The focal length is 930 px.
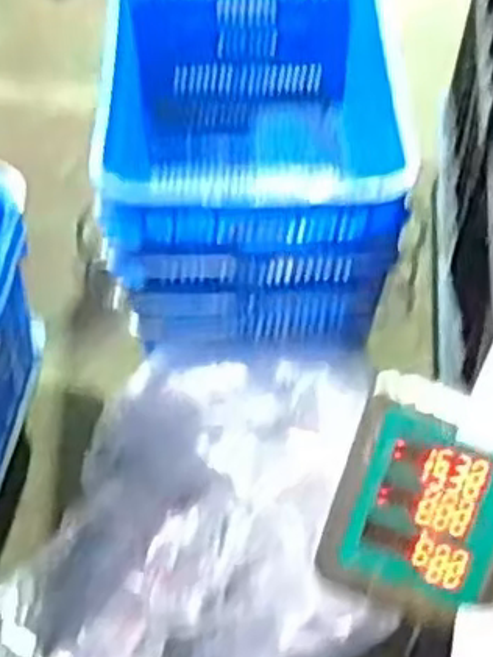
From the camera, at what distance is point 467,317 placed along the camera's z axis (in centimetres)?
138.6

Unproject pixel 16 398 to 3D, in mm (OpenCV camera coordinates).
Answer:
(-316, 98, 1283)

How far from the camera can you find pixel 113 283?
127.7 cm

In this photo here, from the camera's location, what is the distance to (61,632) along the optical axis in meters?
1.222

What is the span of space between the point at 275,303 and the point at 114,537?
0.401 meters

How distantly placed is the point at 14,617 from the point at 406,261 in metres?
0.731

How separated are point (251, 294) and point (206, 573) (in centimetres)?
40.1

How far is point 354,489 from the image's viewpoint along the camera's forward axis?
0.657 metres

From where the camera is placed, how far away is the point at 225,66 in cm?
161.0

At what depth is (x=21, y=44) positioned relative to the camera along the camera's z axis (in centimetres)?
189.5

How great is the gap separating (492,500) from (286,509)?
551mm

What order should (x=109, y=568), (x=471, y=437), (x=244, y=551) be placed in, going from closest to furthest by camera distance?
(x=471, y=437), (x=244, y=551), (x=109, y=568)

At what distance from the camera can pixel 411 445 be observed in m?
0.647

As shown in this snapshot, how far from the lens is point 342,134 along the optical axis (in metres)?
1.642

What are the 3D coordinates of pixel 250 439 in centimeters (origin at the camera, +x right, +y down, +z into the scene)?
(0.5, 13.9, 115.2)

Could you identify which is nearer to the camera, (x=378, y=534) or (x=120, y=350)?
(x=378, y=534)

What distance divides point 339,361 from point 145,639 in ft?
1.530

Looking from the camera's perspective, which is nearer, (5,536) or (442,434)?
(442,434)

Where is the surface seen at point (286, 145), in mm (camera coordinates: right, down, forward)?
(70, -315, 1635)

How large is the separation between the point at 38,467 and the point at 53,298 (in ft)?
1.869

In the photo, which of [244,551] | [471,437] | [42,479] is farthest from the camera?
[42,479]

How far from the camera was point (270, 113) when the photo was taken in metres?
1.639

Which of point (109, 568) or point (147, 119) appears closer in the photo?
point (109, 568)
